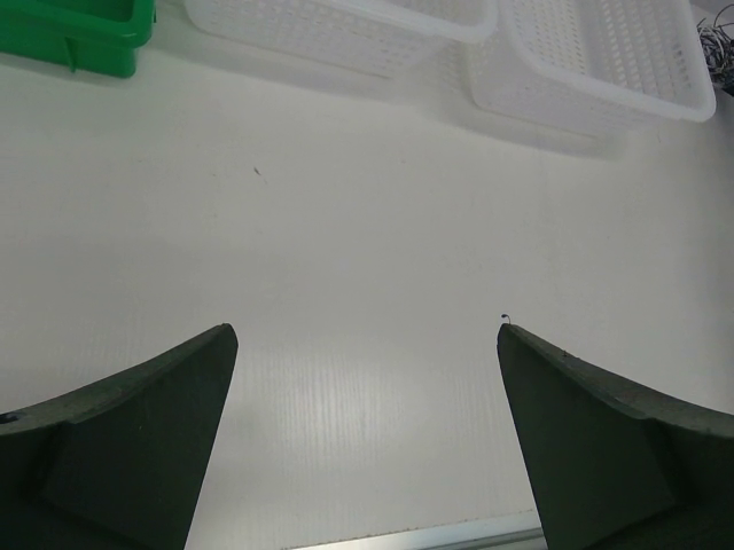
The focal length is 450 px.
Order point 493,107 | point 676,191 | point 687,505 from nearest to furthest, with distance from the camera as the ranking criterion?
point 687,505
point 493,107
point 676,191

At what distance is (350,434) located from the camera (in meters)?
0.329

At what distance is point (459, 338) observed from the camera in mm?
385

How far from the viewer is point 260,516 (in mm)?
294

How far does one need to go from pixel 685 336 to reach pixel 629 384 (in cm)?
50.7

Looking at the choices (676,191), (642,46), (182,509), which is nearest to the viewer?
(182,509)

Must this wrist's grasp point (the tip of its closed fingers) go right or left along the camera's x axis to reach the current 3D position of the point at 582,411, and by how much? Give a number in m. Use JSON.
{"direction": "right", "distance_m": 0.045}

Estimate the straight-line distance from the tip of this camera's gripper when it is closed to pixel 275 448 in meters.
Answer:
0.195

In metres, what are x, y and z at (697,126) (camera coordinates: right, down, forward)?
(0.461, -0.219, 0.625)

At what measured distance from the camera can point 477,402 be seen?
37.6cm

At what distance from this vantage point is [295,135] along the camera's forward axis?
1.228ft

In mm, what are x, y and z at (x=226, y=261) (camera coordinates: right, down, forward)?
(-104, -15, 326)

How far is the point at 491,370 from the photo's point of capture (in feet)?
1.277

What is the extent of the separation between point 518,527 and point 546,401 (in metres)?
0.316

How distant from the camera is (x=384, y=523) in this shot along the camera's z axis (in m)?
0.323

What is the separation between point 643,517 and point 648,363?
0.470 meters

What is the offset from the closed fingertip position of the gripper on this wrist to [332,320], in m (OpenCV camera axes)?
(-0.027, 0.012, 0.196)

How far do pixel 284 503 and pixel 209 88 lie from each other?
1.037ft

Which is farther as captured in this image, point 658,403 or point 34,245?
point 34,245

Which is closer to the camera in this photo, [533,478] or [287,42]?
[533,478]

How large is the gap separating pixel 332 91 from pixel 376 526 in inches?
14.04

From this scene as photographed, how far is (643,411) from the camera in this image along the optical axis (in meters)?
0.076

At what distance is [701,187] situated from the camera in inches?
23.14

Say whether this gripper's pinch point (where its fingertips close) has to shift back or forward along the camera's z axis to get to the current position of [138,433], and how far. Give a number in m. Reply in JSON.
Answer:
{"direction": "back", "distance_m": 0.061}

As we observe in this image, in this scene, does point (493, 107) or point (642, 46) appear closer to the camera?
point (493, 107)

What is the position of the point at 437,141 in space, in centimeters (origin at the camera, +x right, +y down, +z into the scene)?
(6.5, -13.5, 43.2)

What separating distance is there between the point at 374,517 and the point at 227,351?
237 mm
